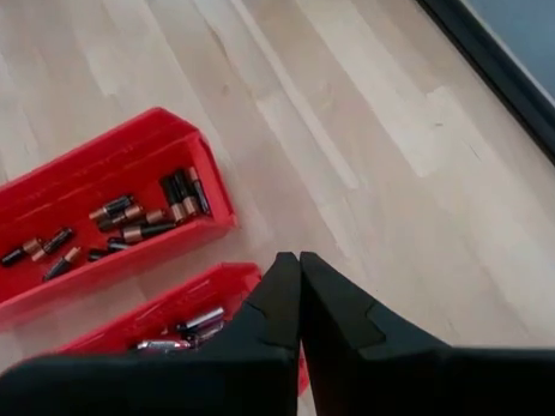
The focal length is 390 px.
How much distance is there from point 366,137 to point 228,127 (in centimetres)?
13.9

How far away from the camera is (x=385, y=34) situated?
39.7cm

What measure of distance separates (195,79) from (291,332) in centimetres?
40.0

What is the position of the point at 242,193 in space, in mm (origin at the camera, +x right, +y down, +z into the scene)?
(-35, -14, 384)

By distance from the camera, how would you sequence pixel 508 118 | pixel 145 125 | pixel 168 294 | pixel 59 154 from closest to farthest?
1. pixel 168 294
2. pixel 145 125
3. pixel 508 118
4. pixel 59 154

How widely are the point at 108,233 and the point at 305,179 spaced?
0.679 ft

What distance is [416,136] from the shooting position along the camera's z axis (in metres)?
0.371

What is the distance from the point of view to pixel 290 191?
0.377 metres

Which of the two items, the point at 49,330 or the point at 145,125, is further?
the point at 49,330

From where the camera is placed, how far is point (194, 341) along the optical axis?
0.349 m

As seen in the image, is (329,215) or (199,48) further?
(199,48)

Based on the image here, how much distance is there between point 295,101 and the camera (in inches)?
15.62

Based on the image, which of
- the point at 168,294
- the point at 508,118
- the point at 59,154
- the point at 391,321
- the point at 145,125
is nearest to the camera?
the point at 391,321

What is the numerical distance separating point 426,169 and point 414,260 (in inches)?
3.33

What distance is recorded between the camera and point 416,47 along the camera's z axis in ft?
1.277

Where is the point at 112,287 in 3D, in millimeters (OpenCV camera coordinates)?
(-167, 79, 383)

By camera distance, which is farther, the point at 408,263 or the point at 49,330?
the point at 49,330

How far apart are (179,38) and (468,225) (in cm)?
35.7

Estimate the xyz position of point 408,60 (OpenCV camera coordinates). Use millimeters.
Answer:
(128, -145, 388)

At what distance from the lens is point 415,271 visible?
0.345 metres

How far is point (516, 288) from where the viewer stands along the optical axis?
331mm

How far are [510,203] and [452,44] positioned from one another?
0.532 feet

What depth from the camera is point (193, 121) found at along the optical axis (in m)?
0.409
